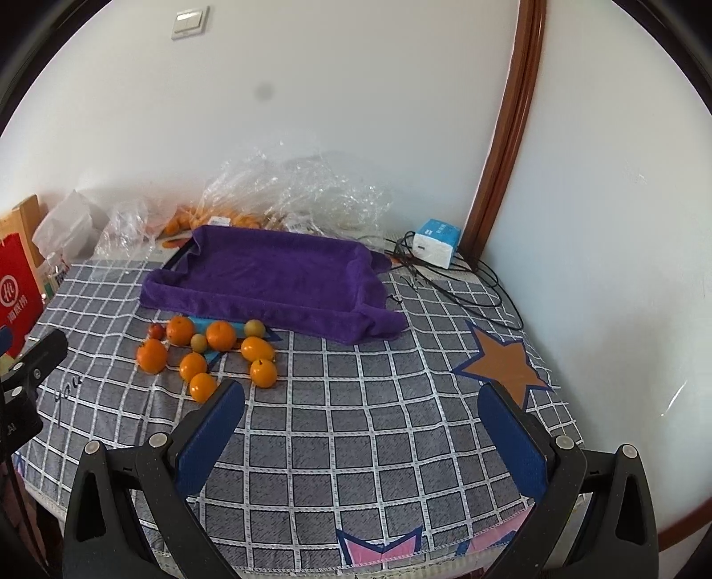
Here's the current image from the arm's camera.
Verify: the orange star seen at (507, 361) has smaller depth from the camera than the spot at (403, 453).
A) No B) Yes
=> A
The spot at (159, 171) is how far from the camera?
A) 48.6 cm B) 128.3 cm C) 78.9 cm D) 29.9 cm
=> A
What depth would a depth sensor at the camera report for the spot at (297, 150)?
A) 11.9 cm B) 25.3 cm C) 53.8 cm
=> C
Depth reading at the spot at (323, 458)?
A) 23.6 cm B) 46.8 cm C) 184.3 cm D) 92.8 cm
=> A
